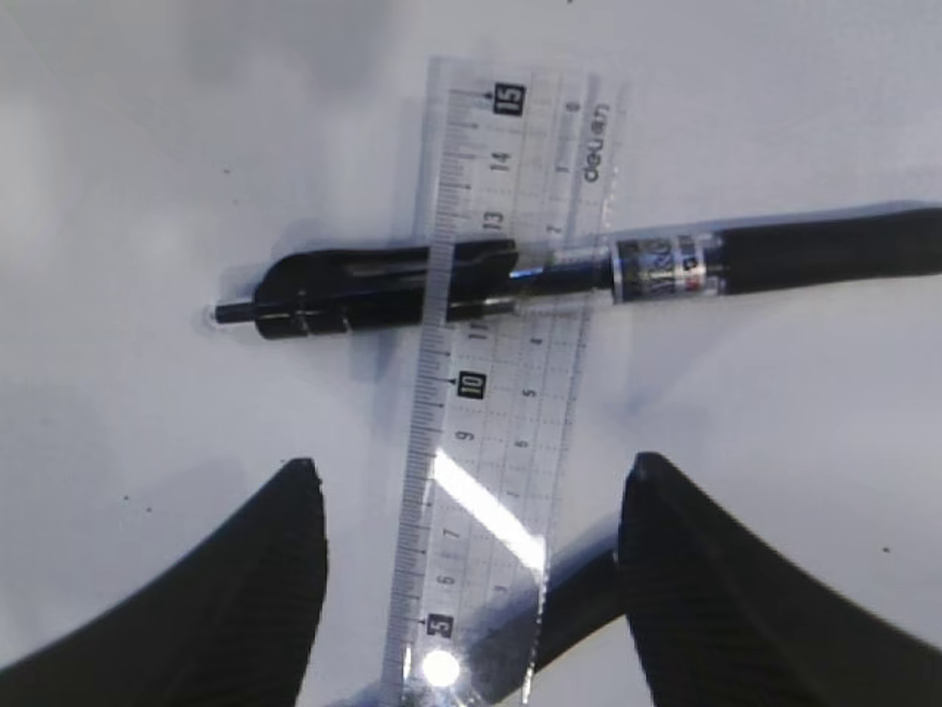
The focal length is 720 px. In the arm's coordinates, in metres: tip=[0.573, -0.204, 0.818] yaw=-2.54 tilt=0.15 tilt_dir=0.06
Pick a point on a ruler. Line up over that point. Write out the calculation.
Ruler: pixel (495, 383)
Going straight down, the gripper lands at: (474, 438)
Gap right in the picture ≈ 0.004 m
Gap up in the picture ≈ 0.011 m
Picture right, in the arm's axes = (cos(yaw), sin(yaw)) = (cos(-2.54), sin(-2.54)) = (-0.824, -0.566)
Picture up, in the arm's axes = (-sin(yaw), cos(yaw)) = (0.566, -0.824)
Move = gap right * picture right + gap up * picture up = 0.004 * (-0.824, -0.566) + 0.011 * (0.566, -0.824) = (0.003, -0.011) m
Target = tip + move = (0.573, -0.204) + (0.003, -0.011) = (0.576, -0.215) m
Length of the move = sqrt(0.003^2 + (-0.011)^2) = 0.011 m
Lined up to begin with (within 0.02 m)? 0.011 < 0.02, so yes
